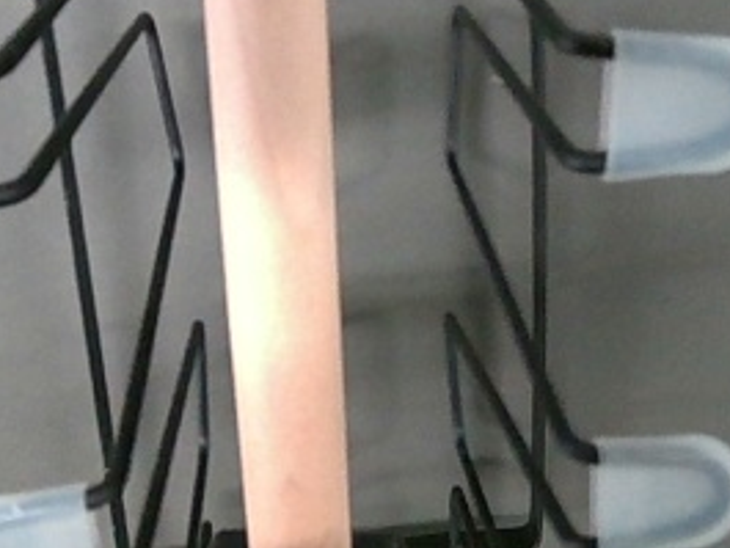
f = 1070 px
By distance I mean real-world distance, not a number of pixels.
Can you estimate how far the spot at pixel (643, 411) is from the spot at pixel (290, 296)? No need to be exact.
241 mm
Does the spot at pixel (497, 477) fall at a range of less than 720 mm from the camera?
yep
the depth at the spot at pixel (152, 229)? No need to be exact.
328 mm
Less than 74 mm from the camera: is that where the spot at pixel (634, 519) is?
nope
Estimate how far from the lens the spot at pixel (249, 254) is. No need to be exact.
131 mm
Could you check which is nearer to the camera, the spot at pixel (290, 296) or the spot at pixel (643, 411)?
the spot at pixel (290, 296)
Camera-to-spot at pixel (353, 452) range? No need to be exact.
358 mm
